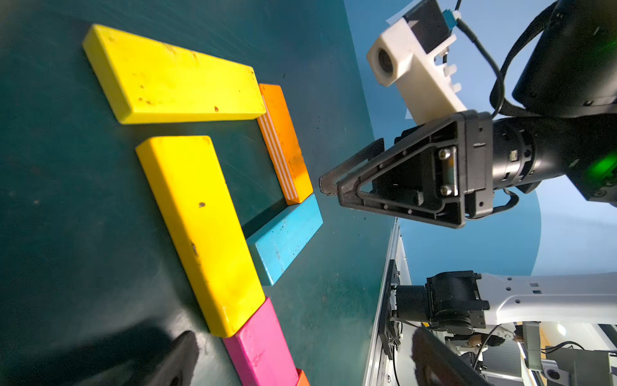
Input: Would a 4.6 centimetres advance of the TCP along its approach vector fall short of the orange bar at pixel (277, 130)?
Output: yes
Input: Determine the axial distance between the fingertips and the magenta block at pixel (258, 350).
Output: Roughly 0.8 centimetres ahead of the tips.
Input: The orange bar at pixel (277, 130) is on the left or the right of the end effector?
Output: It's left for the orange bar at pixel (277, 130).
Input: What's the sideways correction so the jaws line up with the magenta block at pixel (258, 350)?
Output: Roughly 2.5 centimetres to the left.
